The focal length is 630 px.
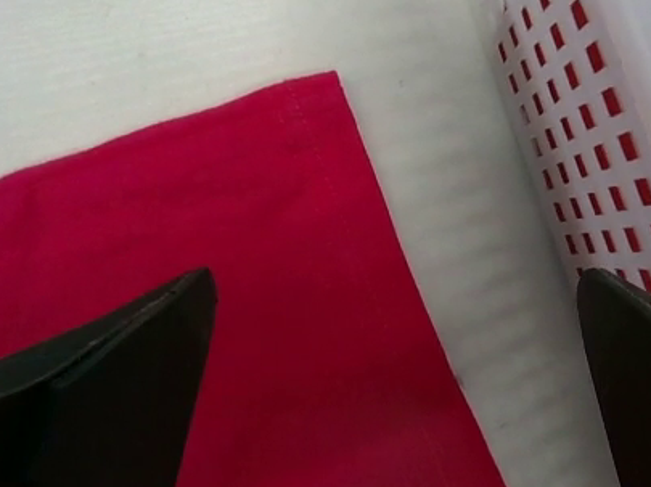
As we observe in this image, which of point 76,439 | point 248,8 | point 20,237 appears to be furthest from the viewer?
point 248,8

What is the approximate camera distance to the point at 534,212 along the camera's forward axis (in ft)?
0.666

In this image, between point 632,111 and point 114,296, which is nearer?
point 632,111

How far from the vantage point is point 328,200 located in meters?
0.188

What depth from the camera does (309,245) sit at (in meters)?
0.185

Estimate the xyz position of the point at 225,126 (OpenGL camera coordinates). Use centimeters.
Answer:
(-2.8, 3.4, -18.4)

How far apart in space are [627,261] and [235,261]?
0.344 feet

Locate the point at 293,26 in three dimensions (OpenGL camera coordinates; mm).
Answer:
(-10, 66, -192)

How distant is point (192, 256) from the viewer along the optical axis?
17.9 centimetres

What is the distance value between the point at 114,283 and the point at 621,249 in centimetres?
13.1

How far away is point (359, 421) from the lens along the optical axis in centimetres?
18.1

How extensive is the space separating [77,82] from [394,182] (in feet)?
0.305

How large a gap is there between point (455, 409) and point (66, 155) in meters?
0.130

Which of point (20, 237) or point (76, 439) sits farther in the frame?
point (20, 237)

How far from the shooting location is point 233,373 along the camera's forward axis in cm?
17.7

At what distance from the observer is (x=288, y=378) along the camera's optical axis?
17.9 centimetres

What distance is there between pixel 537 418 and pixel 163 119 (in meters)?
0.144

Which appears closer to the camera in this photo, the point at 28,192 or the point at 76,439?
the point at 76,439

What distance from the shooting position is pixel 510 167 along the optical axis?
20.3 cm

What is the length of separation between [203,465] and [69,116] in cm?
9.9

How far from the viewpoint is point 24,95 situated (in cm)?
17.4

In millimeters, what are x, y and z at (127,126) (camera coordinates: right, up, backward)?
(-54, 32, -179)

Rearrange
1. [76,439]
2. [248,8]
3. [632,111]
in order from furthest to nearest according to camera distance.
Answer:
[248,8] → [632,111] → [76,439]
